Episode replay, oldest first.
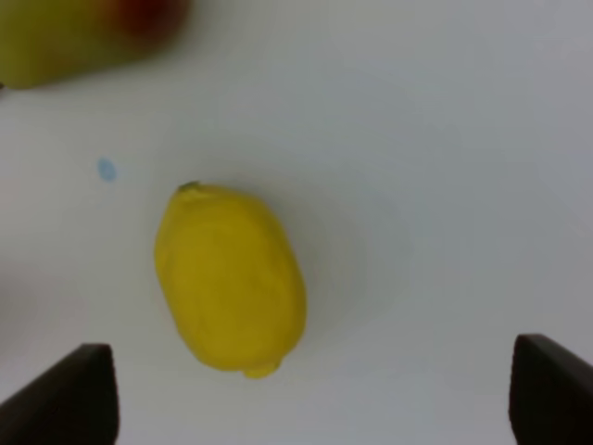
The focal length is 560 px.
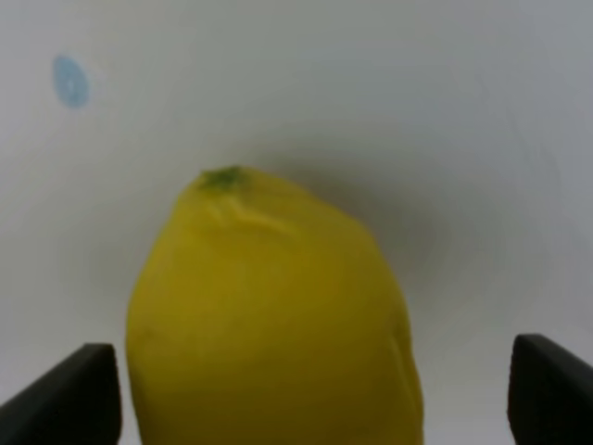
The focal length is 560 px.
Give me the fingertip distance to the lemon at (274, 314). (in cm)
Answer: 2.5
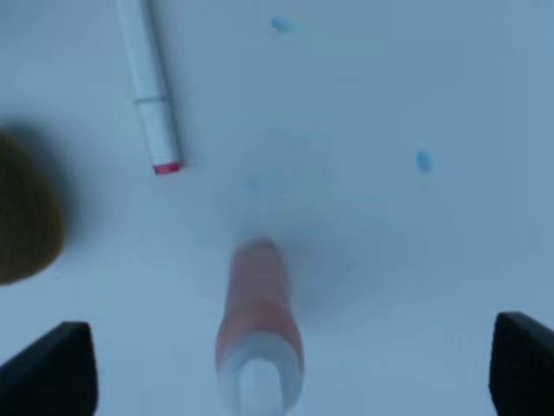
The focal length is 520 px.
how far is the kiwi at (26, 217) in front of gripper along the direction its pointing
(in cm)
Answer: 12.1
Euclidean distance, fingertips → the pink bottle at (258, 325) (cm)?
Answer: 7.2
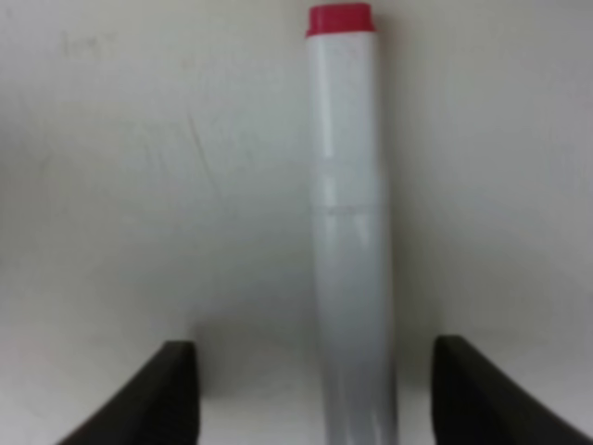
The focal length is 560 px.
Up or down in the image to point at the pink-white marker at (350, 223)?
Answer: up
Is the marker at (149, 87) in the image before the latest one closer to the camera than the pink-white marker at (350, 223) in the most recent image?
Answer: no
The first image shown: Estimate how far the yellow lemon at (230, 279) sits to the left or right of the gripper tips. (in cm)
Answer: 3.1 to the left
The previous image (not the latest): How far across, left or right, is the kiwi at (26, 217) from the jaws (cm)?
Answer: 11.8 to the left
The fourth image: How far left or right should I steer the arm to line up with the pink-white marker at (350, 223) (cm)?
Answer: 0.7 to the right
